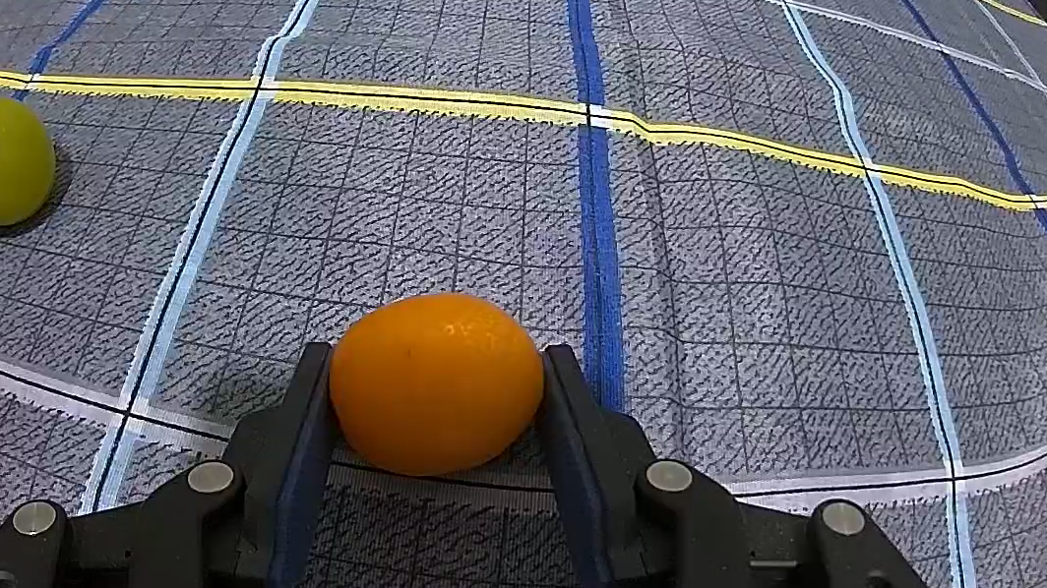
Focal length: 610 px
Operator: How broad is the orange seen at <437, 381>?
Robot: 3.7 centimeters.
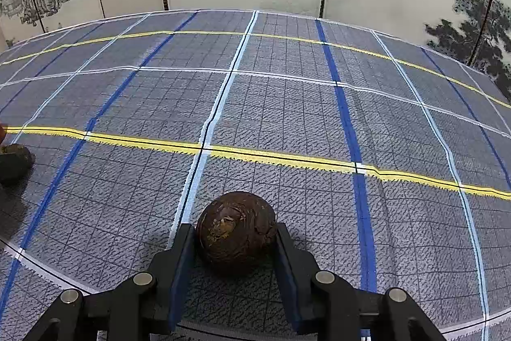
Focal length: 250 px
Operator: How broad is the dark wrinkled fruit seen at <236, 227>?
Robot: 3.8 centimeters.
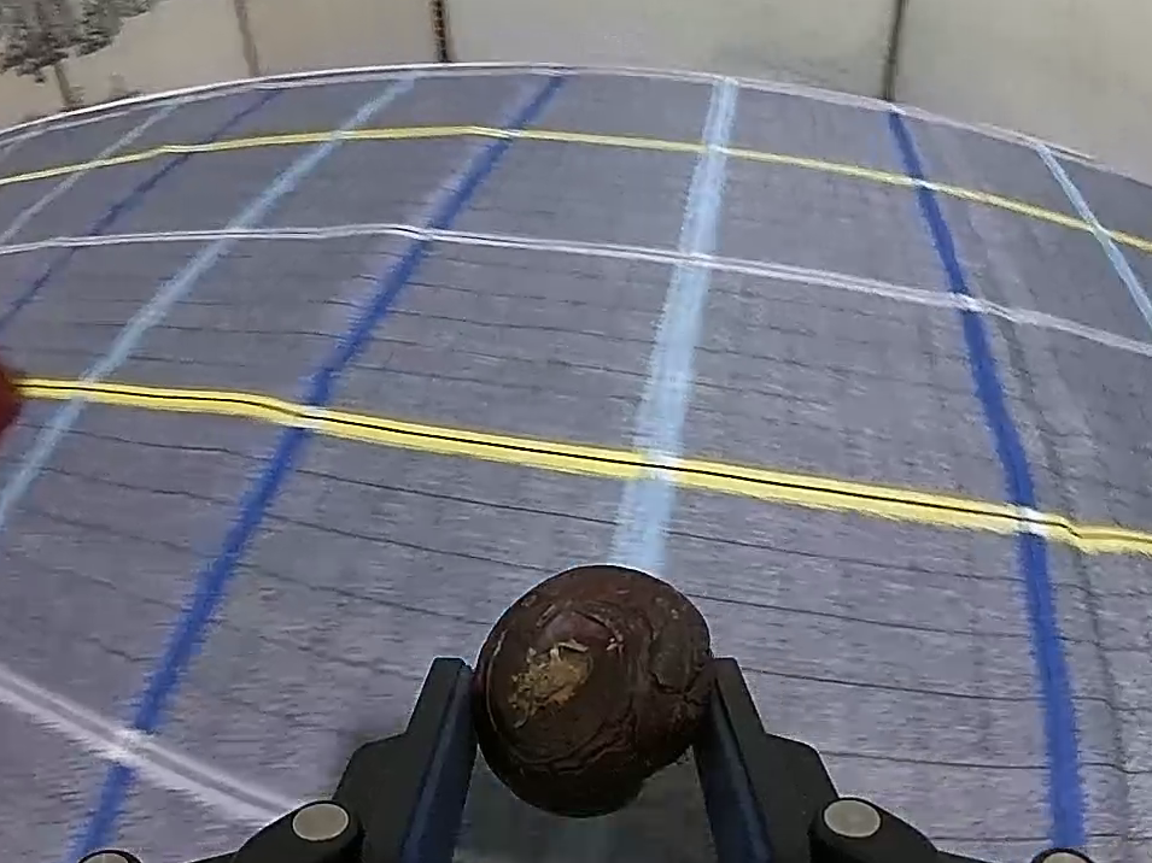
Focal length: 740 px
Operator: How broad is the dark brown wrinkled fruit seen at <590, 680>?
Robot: 3.9 centimeters.
